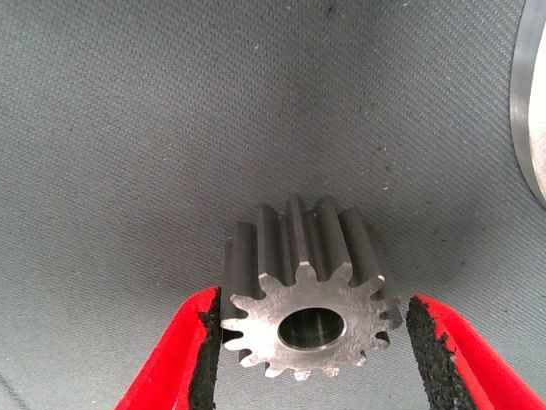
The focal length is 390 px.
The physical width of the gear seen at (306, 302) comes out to 0.036 m.
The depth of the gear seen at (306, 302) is 0.080 m.
